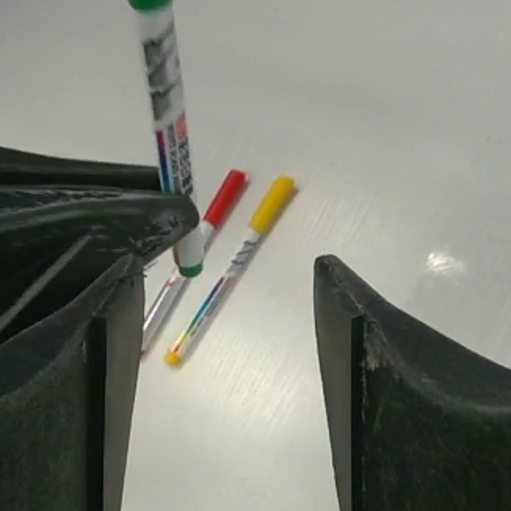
| fingertips → the red-capped pen | 269 mm |
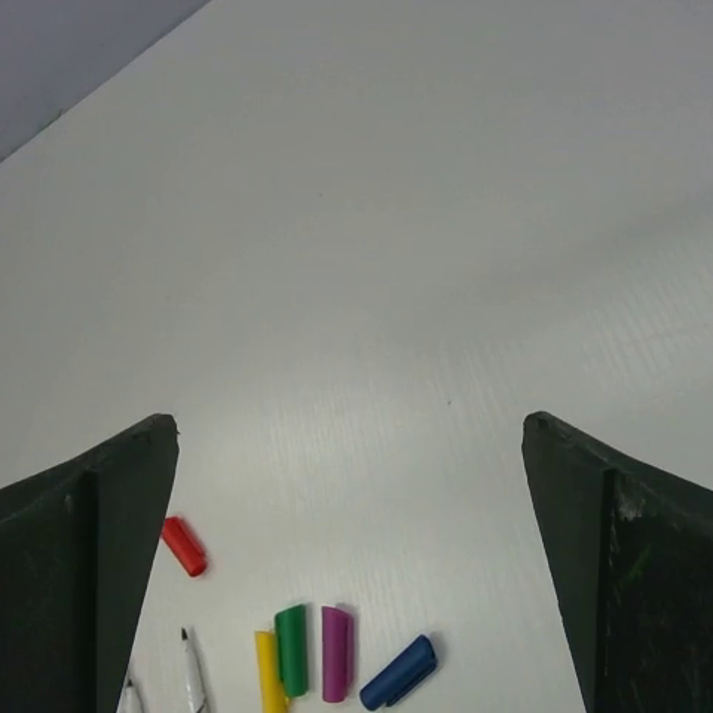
| fingertips → the red cap at (180,538) | 232 mm |
